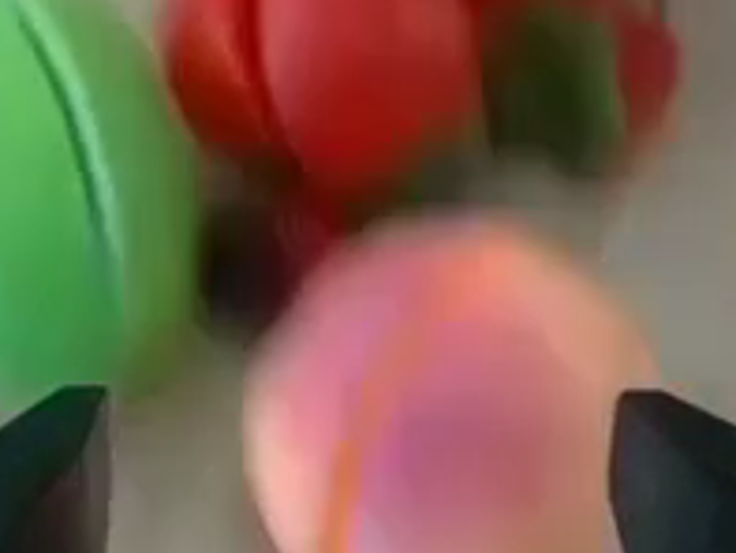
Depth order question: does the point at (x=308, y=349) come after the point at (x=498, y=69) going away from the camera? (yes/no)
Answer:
No
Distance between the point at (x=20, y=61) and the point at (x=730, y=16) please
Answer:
12.2 centimetres
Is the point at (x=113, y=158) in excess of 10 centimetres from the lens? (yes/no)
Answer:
Yes
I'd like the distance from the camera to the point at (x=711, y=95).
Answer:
20.6 centimetres
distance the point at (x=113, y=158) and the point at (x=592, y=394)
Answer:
6.8 centimetres
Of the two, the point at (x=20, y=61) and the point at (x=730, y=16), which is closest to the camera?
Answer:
The point at (x=20, y=61)
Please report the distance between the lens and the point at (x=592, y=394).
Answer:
14.9 centimetres
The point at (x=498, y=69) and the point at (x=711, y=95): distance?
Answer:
3.9 centimetres
